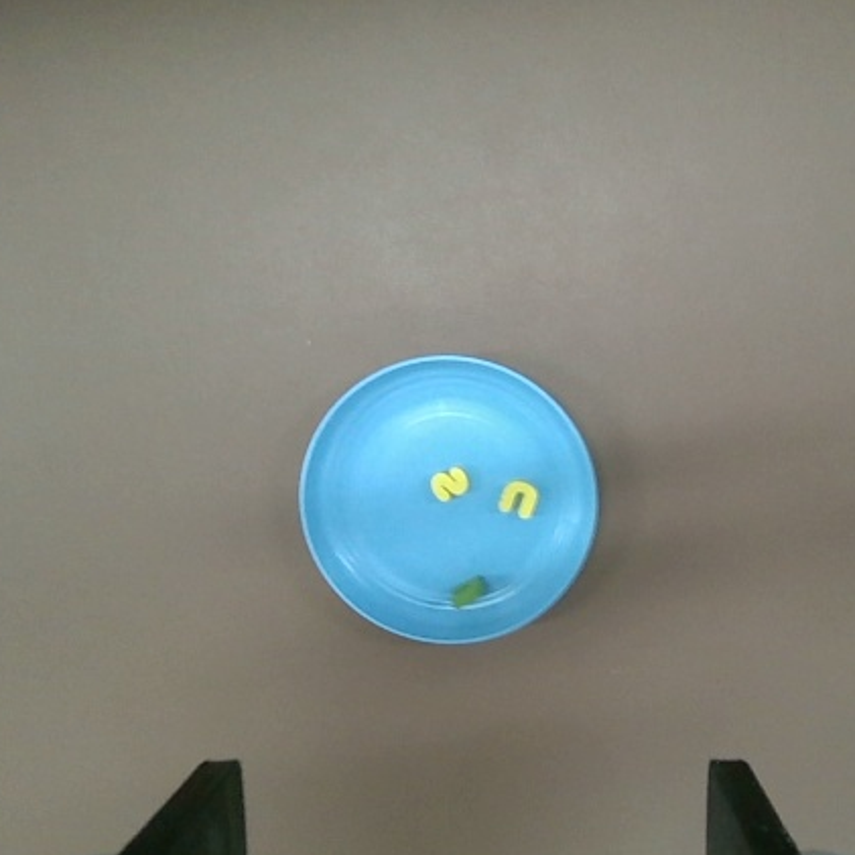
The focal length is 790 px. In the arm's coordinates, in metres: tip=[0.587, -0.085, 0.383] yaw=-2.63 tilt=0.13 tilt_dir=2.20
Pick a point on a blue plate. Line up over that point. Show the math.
Blue plate: pixel (372, 565)
Where the gripper would land: (504, 450)
Gap right in the picture ≈ -0.093 m
Gap up in the picture ≈ -0.078 m
Picture right, in the arm's axes = (cos(yaw), sin(yaw)) = (cos(-2.63), sin(-2.63)) = (-0.872, -0.490)
Picture up, in the arm's axes = (-sin(yaw), cos(yaw)) = (0.490, -0.872)
Move = gap right · picture right + gap up · picture up = -0.093 · (-0.872, -0.490) + (-0.078) · (0.490, -0.872) = (0.043, 0.114) m
Goal = tip + move = (0.587, -0.085) + (0.043, 0.114) = (0.630, 0.029) m
Length of the move = √(0.043² + 0.114²) = 0.122 m
Lined up already (within 0.02 m)? 0.122 ≥ 0.02, so no
